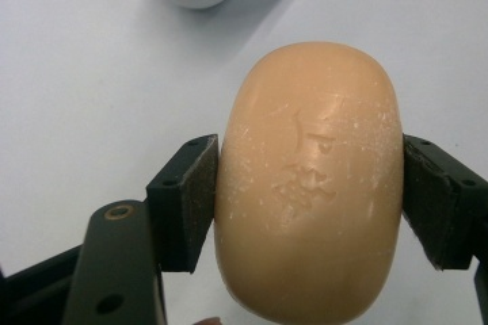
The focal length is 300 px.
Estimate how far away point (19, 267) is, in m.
0.201
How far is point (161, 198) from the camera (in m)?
0.073
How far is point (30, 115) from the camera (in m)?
0.216
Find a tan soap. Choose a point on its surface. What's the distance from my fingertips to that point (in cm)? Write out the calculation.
Where the fingertips would meet: pixel (300, 149), depth ~ 10.8 cm
Tan soap: pixel (309, 174), depth ~ 8.0 cm
Ahead = object depth - fingertip depth = 8.0 - 10.8 = -2.8 cm
Right of the fingertips ~ 0.1 cm
Down from the fingertips ~ 0.8 cm
Straight-line distance = sqrt(ahead**2 + right**2 + down**2) = sqrt((-2.8)**2 + 0.1**2 + 0.8**2) = 2.9 cm
